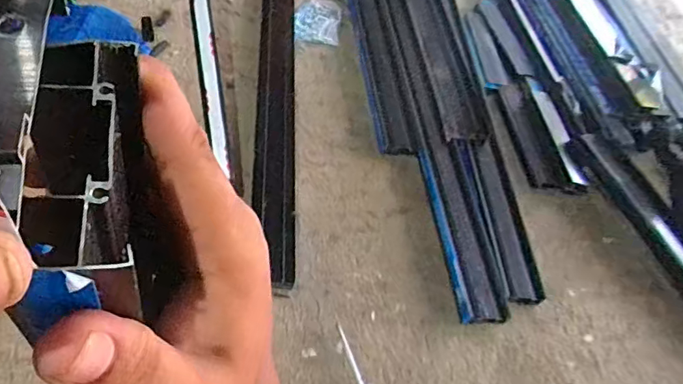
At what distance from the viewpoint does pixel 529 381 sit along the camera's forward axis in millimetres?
736

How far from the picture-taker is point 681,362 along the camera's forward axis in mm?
800

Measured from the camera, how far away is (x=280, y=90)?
93.5 centimetres

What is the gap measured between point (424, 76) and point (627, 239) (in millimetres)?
457

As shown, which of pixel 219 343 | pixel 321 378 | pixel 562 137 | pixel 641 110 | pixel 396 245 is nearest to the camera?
pixel 219 343

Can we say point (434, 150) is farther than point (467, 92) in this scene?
No

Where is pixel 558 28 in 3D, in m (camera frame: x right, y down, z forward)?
(0.463, -0.351, 1.179)

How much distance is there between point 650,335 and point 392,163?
47.0cm

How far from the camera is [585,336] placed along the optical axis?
793 mm

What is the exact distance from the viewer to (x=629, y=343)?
797mm

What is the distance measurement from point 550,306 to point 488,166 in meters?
0.259

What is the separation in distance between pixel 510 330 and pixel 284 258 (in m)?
0.344

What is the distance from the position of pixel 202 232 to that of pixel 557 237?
2.758 feet

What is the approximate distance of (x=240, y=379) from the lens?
6.67 inches

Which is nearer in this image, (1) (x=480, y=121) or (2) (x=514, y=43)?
(1) (x=480, y=121)

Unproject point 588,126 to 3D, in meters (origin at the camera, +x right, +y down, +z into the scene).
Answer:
(0.452, -0.119, 1.012)

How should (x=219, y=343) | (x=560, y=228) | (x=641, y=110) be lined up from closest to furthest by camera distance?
1. (x=219, y=343)
2. (x=560, y=228)
3. (x=641, y=110)

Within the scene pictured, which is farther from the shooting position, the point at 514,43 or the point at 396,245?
the point at 514,43

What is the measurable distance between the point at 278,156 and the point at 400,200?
0.216 metres

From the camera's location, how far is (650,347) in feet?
2.606

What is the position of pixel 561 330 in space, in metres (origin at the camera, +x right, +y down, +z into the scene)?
(0.323, 0.207, 0.793)

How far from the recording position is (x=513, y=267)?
2.639 ft

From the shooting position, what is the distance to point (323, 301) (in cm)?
73.5
